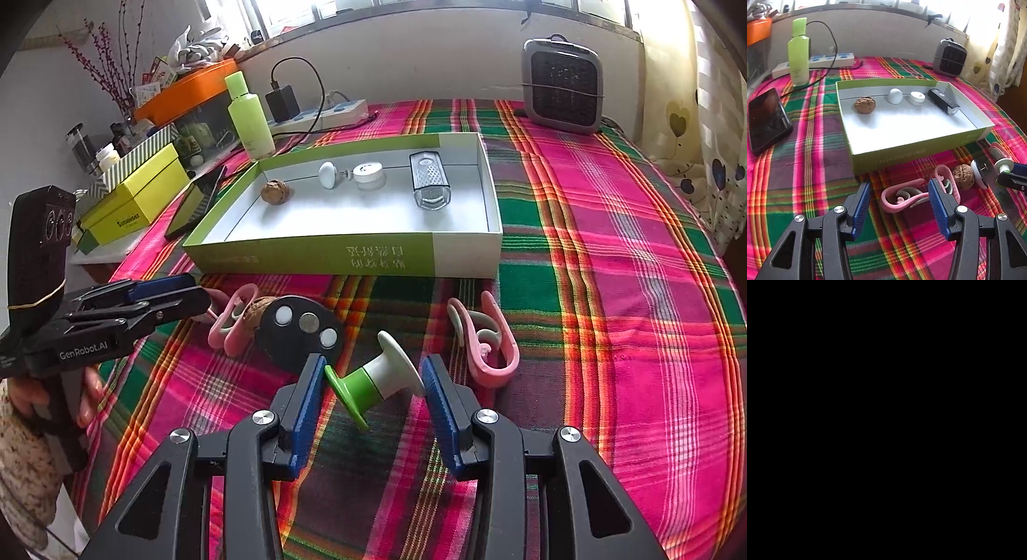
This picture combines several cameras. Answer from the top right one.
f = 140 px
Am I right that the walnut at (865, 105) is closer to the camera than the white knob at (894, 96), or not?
yes
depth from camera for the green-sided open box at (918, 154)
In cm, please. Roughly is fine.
15 centimetres
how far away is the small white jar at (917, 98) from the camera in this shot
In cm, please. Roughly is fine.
23 centimetres
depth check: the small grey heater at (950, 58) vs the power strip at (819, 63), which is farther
the small grey heater
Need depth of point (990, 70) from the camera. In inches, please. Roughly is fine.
19 inches
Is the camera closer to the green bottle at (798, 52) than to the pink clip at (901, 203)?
no
